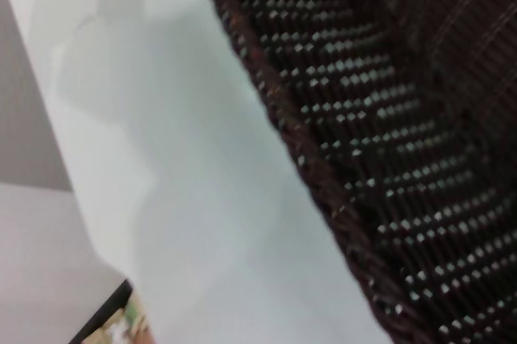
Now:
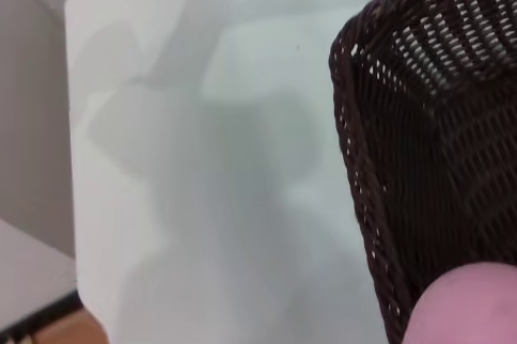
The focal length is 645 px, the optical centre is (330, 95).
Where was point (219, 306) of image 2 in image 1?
[223, 225]
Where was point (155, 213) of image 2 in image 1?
[140, 152]
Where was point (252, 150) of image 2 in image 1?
[210, 54]
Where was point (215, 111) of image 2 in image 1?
[164, 27]
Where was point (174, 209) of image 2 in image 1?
[156, 142]
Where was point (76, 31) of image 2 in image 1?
out of view
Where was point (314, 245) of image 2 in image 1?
hidden
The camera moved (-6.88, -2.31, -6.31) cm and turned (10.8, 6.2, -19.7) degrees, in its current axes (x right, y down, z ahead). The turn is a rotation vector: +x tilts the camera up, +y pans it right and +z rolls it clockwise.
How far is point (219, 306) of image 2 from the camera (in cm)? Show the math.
Same point in image 1: (223, 225)
Lens distortion: small
With the camera's turn undone = (223, 225) rotated by (-10.8, -6.2, 19.7) degrees = (80, 300)
Parallax in x = 80 - 219 = -139 px
Pixels from centre = 80 - 330 = -250 px
Depth = (focal length × move right - pixels from centre × move ahead) / parallax = (645 × (-6.88) - (-250) × (-6.31)) / (-139) = (-4437.6 - 1577.5) / (-139) = -6015.1 / (-139) = 43.3 cm
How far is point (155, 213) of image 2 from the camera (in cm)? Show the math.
Same point in image 1: (140, 152)
Lens distortion: small
With the camera's turn undone = (140, 152) rotated by (-10.8, -6.2, 19.7) degrees = (26, 195)
Parallax in x = 26 - 155 = -129 px
Pixels from centre = 26 - 330 = -304 px
Depth = (focal length × move right - pixels from centre × move ahead) / parallax = (645 × (-6.88) - (-304) × (-6.31)) / (-129) = (-4437.6 - 1918.24) / (-129) = -6355.84 / (-129) = 49.3 cm
